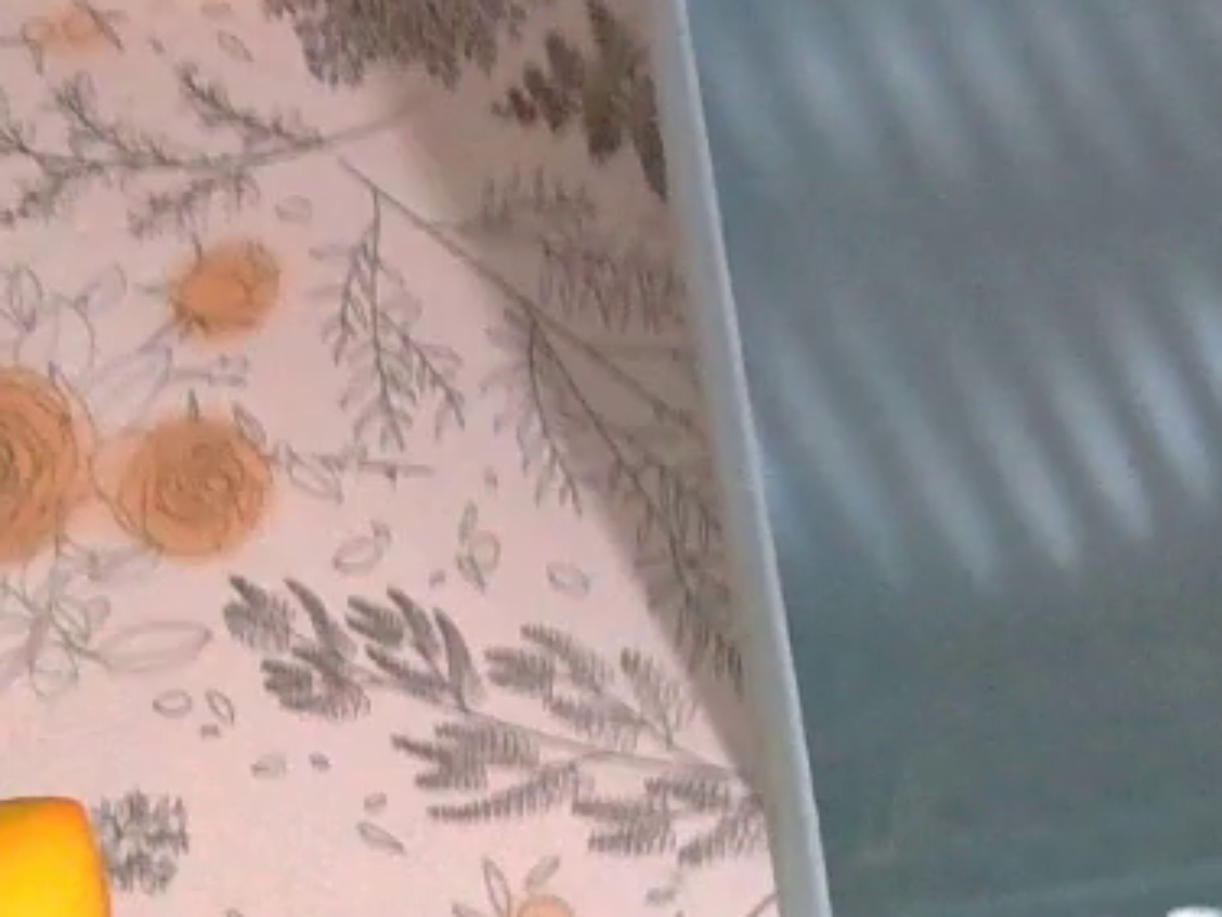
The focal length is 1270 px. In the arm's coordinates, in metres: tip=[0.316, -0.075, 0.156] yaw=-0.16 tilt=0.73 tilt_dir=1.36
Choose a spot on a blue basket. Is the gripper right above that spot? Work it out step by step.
Blue basket: at (1148, 258)
Where the gripper would land: (660, 791)
Gap right in the image ≈ 0.097 m
Gap up in the image ≈ 0.099 m
Image right, in the arm's axes = (cos(yaw), sin(yaw)) = (cos(-0.16), sin(-0.16)) = (0.987, -0.159)
Image up, in the arm's axes = (-sin(yaw), cos(yaw)) = (0.159, 0.987)
Move = gap right × image right + gap up × image up = 0.097 × (0.987, -0.159) + 0.099 × (0.159, 0.987) = (0.111, 0.082) m
Goal = tip + move = (0.316, -0.075) + (0.111, 0.082) = (0.427, 0.007) m
Distance to move = √(0.111² + 0.082²) = 0.138 m
Lined up (within 0.02 m)? 0.138 ≥ 0.02, so no
